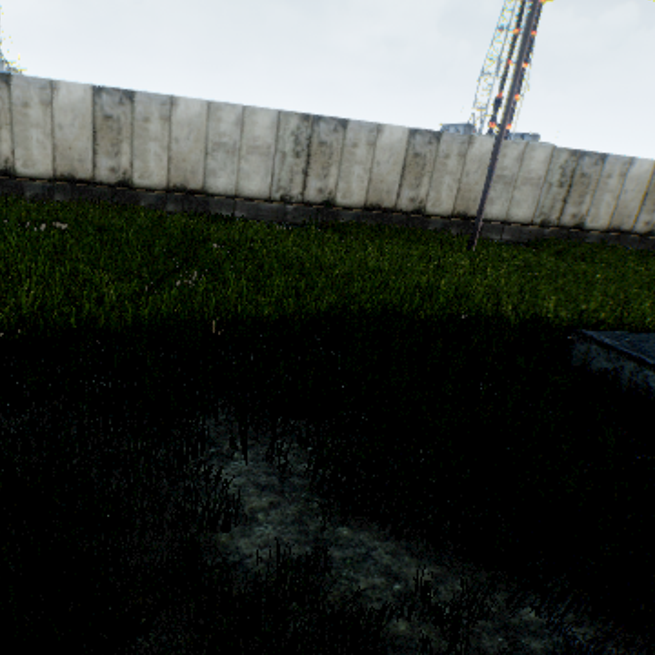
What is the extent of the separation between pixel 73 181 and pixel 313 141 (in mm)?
8326

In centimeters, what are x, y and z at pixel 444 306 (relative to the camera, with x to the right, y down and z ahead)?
(222, -35, 1195)

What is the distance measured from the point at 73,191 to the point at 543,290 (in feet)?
47.9

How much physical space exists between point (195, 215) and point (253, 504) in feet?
50.7

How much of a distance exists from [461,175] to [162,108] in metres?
11.3

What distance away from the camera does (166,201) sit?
20.2m

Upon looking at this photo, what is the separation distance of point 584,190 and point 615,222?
7.60 ft

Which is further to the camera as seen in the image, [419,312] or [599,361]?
[419,312]

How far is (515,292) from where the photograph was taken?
13356 mm

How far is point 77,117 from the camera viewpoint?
18.5 meters

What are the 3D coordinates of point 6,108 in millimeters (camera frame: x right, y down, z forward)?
(-9935, -6725, 17741)

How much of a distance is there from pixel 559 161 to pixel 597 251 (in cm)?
396

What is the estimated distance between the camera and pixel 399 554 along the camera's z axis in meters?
4.43

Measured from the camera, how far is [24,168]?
1837 cm

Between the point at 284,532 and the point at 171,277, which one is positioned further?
the point at 171,277

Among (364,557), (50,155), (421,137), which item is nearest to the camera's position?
(364,557)

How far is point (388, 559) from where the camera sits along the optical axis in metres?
4.34

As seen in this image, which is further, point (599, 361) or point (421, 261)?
point (421, 261)

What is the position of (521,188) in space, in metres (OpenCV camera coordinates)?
(7.37, -5.26, 24.88)

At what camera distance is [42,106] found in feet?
59.3

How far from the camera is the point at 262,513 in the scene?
4603 mm

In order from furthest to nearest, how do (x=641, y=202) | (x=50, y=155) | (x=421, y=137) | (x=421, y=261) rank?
(x=641, y=202), (x=421, y=137), (x=50, y=155), (x=421, y=261)

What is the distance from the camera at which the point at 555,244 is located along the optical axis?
24397 millimetres
